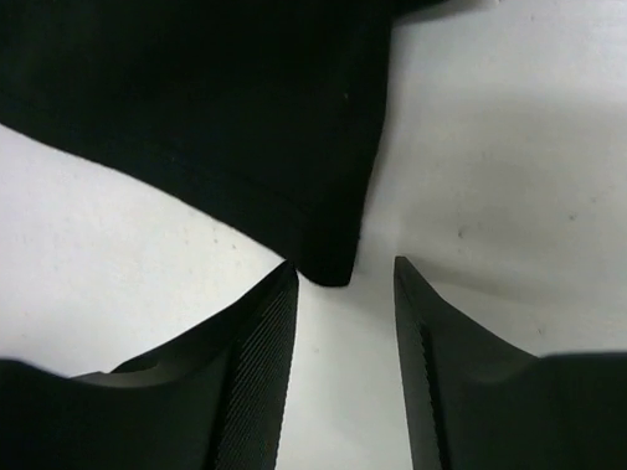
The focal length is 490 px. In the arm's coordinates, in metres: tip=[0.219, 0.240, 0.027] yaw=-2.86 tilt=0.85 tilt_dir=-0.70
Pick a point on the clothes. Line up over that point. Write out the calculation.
Clothes: at (210, 53)
Where the gripper would land: (362, 261)
Error right in the image ≈ -0.053 m
Error up in the image ≈ 0.066 m
Image right, in the arm's axes = (cos(yaw), sin(yaw)) = (cos(-2.86), sin(-2.86)) = (-0.961, -0.278)
Image up, in the arm's axes = (-sin(yaw), cos(yaw)) = (0.278, -0.961)
Move = error right * image right + error up * image up = -0.053 * (-0.961, -0.278) + 0.066 * (0.278, -0.961) = (0.069, -0.049) m
Target = tip + move = (0.219, 0.240) + (0.069, -0.049) = (0.288, 0.191) m
Distance to move = sqrt(0.069^2 + (-0.049)^2) = 0.085 m
Already lined up (within 0.02 m)? 0.085 >= 0.02, so no
